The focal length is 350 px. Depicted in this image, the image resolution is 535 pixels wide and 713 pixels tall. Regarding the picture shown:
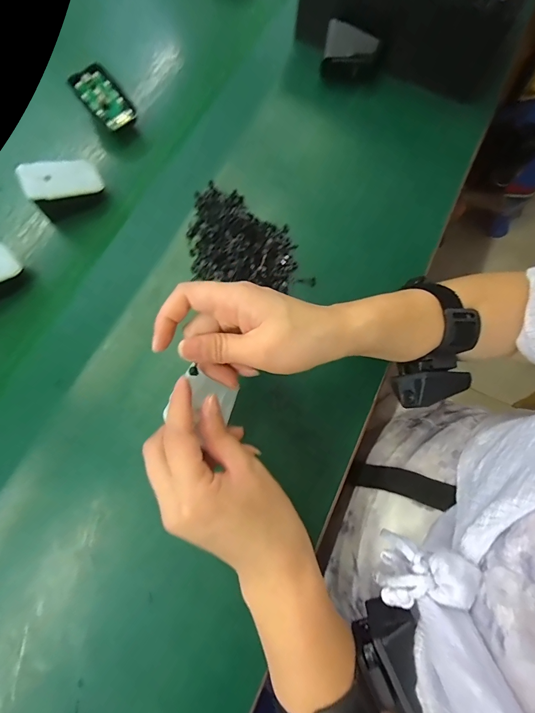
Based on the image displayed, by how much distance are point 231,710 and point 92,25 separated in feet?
6.56

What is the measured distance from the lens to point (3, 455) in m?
0.31

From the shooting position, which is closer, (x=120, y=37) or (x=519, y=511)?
(x=519, y=511)

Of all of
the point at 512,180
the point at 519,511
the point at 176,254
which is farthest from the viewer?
the point at 512,180

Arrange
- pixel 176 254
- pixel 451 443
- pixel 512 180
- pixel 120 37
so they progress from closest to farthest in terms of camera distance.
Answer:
pixel 451 443 → pixel 176 254 → pixel 512 180 → pixel 120 37

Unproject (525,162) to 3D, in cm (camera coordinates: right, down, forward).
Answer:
(71.9, -54.1, 98.1)

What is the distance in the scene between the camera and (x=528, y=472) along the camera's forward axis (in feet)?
0.64

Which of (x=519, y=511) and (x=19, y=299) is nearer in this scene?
(x=519, y=511)

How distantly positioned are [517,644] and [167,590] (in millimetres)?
231

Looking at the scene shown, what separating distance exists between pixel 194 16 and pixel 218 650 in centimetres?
175.1

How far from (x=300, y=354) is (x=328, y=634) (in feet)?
0.55

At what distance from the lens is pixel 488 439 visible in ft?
0.98

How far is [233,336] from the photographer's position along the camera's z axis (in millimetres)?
237

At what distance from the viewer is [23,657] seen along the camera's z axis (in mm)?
248

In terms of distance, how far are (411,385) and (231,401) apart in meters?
0.14

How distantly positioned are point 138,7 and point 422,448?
1779 millimetres

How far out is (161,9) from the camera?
1.25 m

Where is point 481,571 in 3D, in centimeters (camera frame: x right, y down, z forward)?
(12.0, 12.1, 19.8)

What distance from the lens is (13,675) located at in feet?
0.81

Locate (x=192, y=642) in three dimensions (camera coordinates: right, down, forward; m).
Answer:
(-0.056, 0.215, 0.264)

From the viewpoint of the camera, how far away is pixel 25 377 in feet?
1.16

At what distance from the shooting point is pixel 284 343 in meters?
0.22

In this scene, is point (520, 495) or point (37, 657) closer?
point (520, 495)
